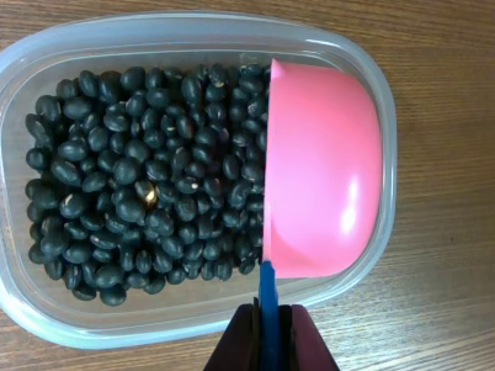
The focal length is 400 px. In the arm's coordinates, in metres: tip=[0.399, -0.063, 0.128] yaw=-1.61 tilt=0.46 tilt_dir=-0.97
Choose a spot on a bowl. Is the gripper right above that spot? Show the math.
Bowl: pixel (166, 38)
Going straight down, the gripper lands at: (205, 233)
Offset right in the image ≈ -0.014 m
Offset up in the image ≈ 0.074 m
Image right, in the arm's axes = (cos(yaw), sin(yaw)) = (cos(-1.61), sin(-1.61)) = (-0.039, -0.999)
Image up, in the arm's axes = (-sin(yaw), cos(yaw)) = (0.999, -0.039)
Move = offset right × image right + offset up × image up = -0.014 × (-0.039, -0.999) + 0.074 × (0.999, -0.039) = (0.074, 0.011) m
New position = tip + move = (0.399, -0.063) + (0.074, 0.011) = (0.473, -0.052) m
Length of the move = √(0.074² + 0.011²) = 0.075 m
Lined up (within 0.02 m)? 0.075 ≥ 0.02, so no
